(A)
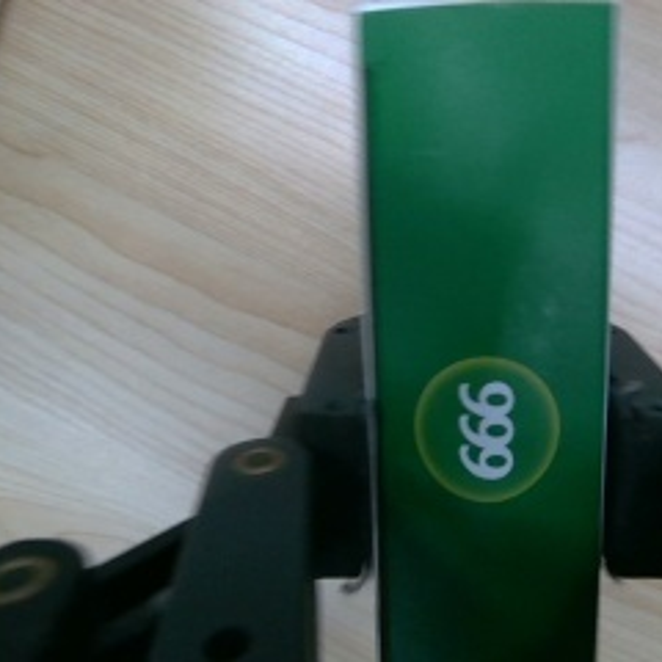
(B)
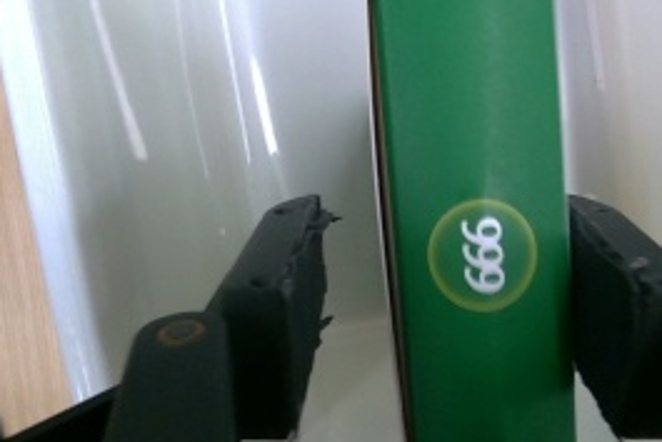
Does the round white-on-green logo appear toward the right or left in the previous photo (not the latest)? Right
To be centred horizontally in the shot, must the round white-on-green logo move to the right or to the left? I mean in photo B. Left
